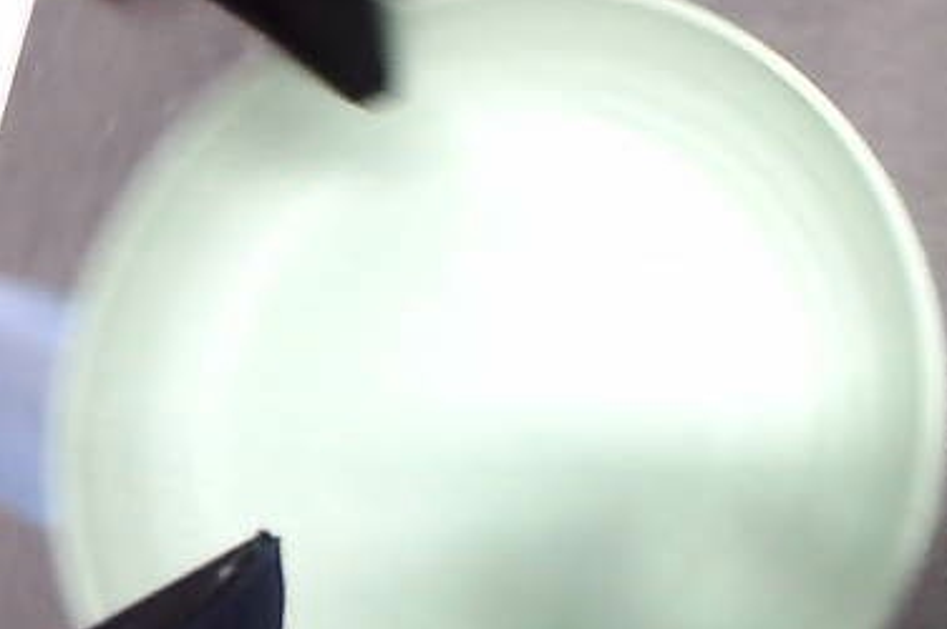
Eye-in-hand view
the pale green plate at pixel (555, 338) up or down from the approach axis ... Down.
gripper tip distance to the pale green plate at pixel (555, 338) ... 13.9 centimetres.
